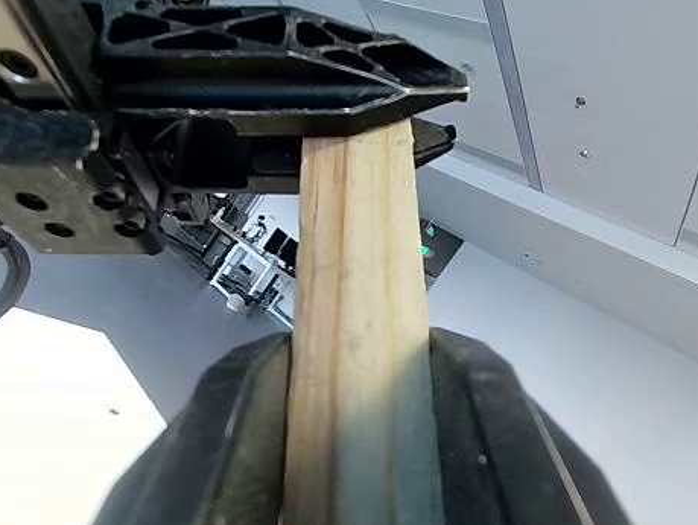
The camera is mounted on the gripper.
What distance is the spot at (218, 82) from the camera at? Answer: Roughly 0.113 m
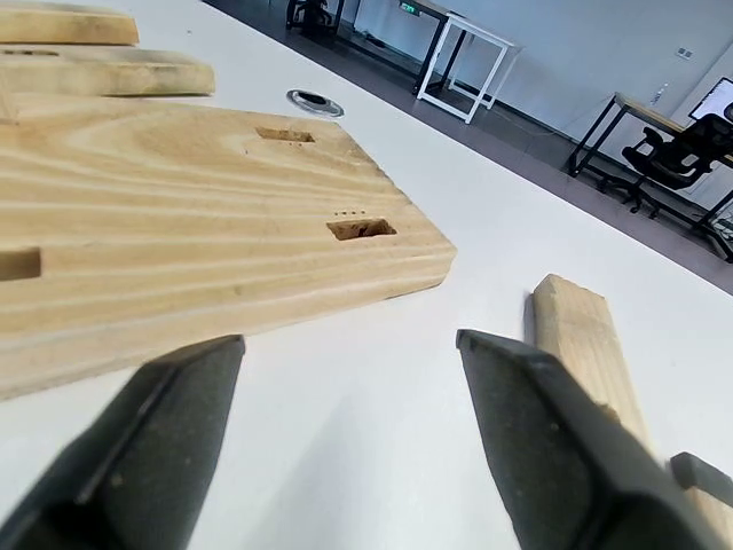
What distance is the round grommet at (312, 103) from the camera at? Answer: Roughly 0.320 m
